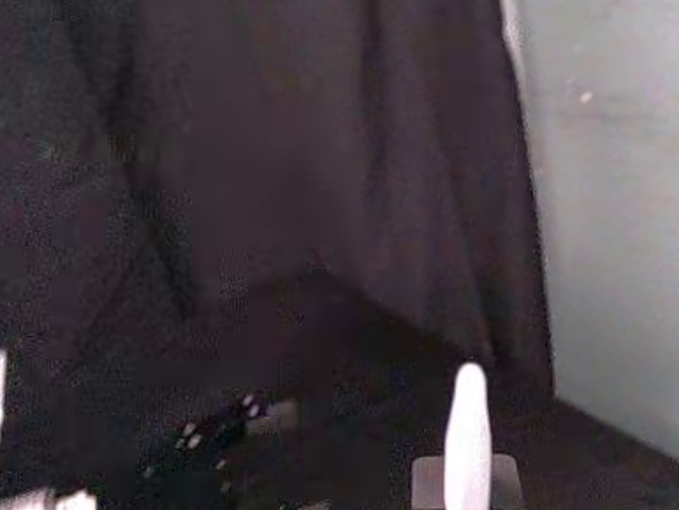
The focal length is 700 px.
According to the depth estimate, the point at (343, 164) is 90.9 cm from the camera.
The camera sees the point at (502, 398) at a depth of 62.6 cm.
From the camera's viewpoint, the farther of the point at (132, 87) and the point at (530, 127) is the point at (530, 127).
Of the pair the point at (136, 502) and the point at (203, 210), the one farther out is the point at (203, 210).
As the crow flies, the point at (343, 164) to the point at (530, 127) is 25.7 cm.
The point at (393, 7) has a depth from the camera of 83.1 cm.
